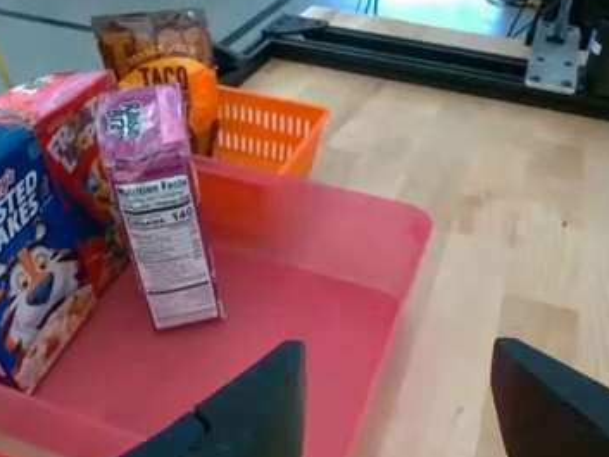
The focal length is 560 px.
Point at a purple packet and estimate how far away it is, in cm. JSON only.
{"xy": [156, 204], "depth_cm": 26.1}
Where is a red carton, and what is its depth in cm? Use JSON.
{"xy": [64, 135], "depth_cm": 29.1}
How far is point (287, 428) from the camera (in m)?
0.085
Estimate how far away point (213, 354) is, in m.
0.323
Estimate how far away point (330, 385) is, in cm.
31.1
